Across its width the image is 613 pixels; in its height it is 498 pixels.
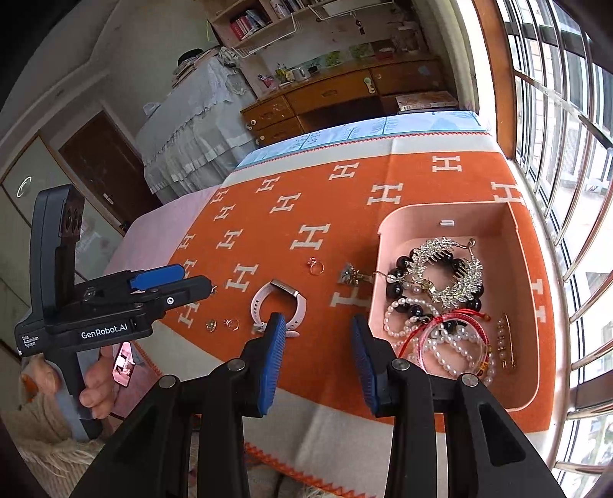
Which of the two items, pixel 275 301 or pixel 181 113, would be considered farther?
pixel 181 113

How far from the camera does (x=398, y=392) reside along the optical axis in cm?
6.7

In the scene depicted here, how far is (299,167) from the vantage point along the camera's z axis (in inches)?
18.34

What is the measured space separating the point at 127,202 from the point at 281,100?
2.63 meters

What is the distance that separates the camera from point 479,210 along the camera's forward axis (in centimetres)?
18.2

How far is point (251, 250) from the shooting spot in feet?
1.18

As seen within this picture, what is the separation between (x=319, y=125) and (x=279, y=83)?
0.54 meters

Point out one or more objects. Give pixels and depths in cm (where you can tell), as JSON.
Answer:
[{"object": "silver comb", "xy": [448, 272], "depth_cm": 19.9}, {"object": "pink box", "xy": [525, 306]}]

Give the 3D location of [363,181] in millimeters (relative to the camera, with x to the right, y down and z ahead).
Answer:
(72, -127, 345)

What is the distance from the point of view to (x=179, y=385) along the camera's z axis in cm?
6.5

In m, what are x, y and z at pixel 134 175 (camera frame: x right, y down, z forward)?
(-2.462, -1.193, 2.290)

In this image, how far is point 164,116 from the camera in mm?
1443

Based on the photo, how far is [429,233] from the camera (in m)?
0.23

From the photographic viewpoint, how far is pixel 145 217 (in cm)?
148.0

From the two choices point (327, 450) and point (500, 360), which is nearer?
point (500, 360)

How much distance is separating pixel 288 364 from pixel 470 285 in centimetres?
18.8

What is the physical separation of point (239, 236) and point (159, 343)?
0.24 m

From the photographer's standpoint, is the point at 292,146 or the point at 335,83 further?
the point at 335,83
